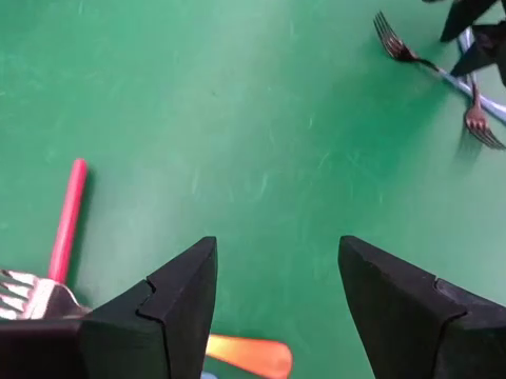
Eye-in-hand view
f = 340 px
Relative to the gripper, how far over to the left or right is the red-handled fork near 65,227?
It's 0.125 meters to the left.
Give the distance from the end effector fingertips to the orange handle near 245,357.
0.129 meters in a straight line.
How deep is the red-handled fork near 65,227 relative to the fingertips, in the gripper's pointing direction?
The red-handled fork near 65,227: 0.097 meters.
